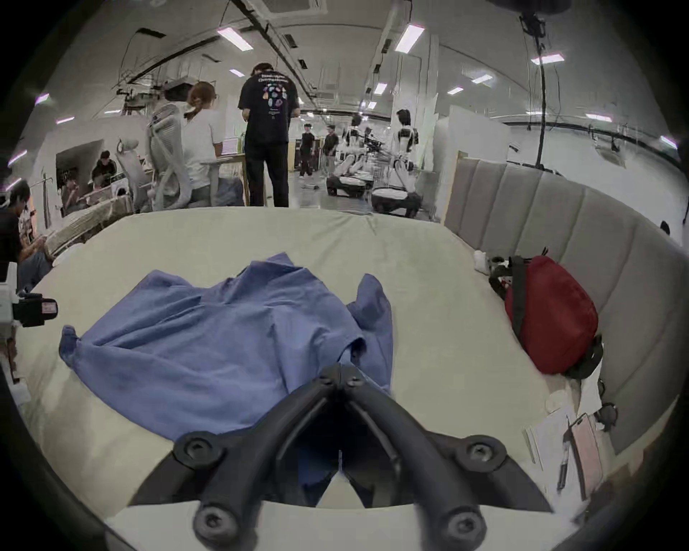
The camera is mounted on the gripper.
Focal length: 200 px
Prompt: Compute the depth of the spot at pixel (448, 272) in camera coordinates. A rough figure will do. Reply in plain English.
Response: It's about 511 mm away.

Prompt: For the log: distance between the spot at pixel (322, 248) and the blue short-sleeved shirt seen at (210, 349)? A rough figure will do. Reply in plain English.
Response: My estimate is 384 mm.

Prompt: How far is the blue short-sleeved shirt seen at (210, 349) from where the picture was taken? A rough figure will do. Reply in plain English.
Response: It's roughly 235 mm from the lens.

Prompt: Compute the depth of the spot at pixel (217, 350) in camera coordinates. A rough figure will do. Reply in plain English.
Response: Close to 238 mm.

